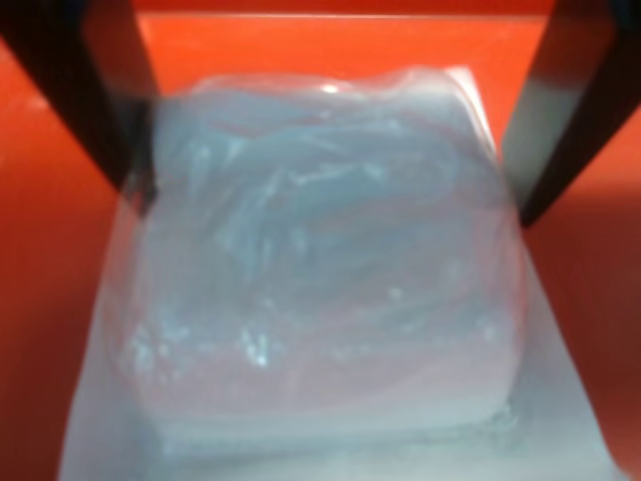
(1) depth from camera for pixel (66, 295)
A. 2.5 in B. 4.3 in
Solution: B. 4.3 in
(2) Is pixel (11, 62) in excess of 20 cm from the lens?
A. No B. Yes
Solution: A. No
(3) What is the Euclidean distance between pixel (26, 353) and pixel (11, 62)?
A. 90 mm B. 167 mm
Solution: A. 90 mm
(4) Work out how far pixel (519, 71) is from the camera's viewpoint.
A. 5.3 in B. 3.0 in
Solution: A. 5.3 in
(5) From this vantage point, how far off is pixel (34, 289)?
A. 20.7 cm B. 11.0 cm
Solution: B. 11.0 cm
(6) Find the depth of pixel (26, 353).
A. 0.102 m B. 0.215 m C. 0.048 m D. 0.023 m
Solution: A. 0.102 m
